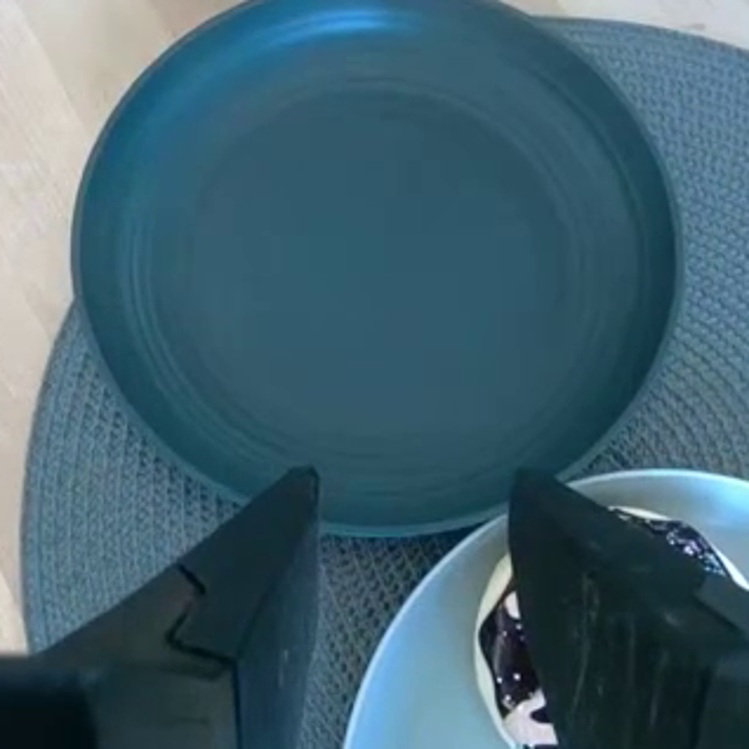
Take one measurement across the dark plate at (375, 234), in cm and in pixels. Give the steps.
True size ~ 19.5 cm
Edge pixels: (121, 394), (629, 115)
Size in the image = sqrt((629 - 121)**2 + (394 - 115)**2) = 580 px
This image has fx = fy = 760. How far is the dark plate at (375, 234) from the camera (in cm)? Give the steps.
Depth = focal length * true size / size in the image = 760 * 19.5 / 580 = 25.6 cm
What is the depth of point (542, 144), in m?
0.27
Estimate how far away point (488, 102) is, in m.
0.28
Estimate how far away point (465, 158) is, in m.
0.28
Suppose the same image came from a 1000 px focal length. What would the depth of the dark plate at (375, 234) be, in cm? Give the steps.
Depth = focal length * true size / size in the image = 1000 * 19.5 / 580 = 33.6 cm
